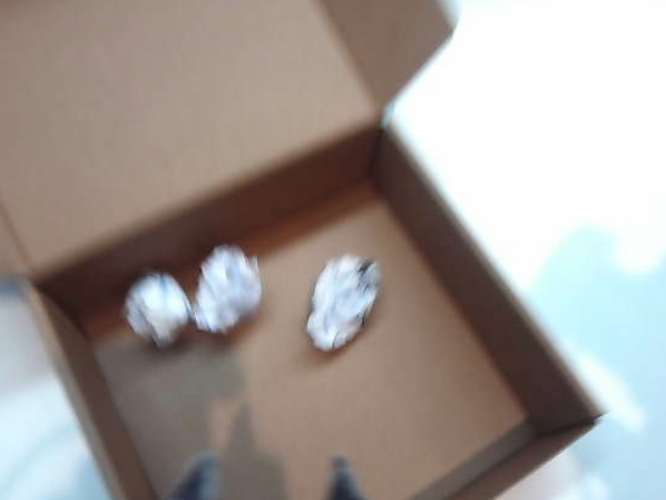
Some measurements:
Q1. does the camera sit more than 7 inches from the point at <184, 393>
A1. Yes.

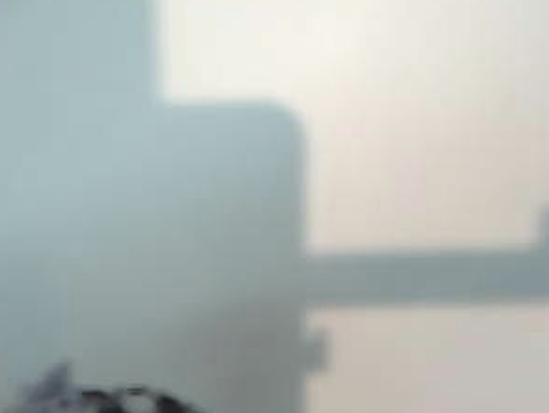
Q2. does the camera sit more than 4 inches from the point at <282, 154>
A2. Yes.

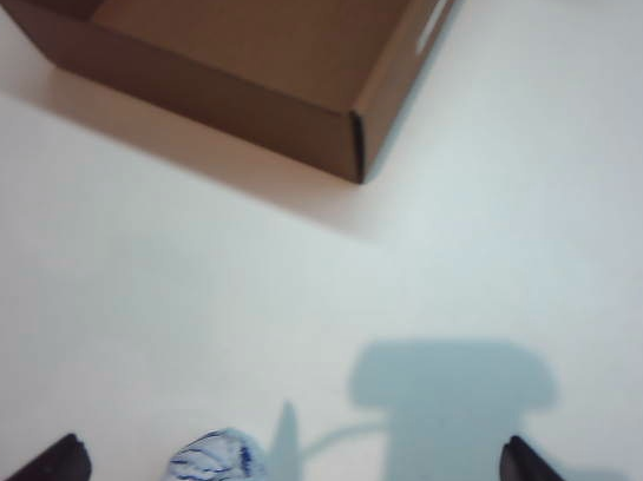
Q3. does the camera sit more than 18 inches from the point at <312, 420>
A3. No.

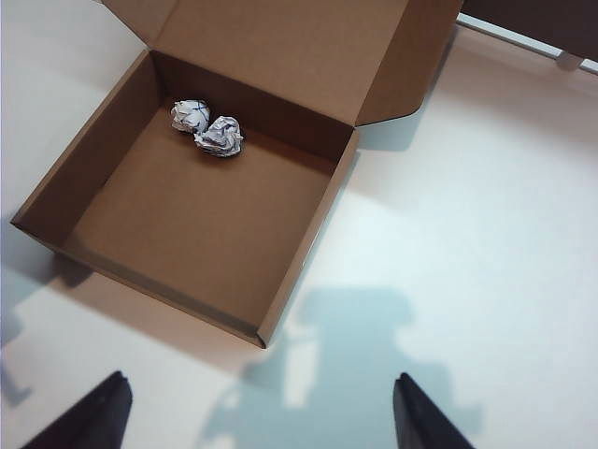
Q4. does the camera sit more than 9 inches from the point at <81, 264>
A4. Yes.

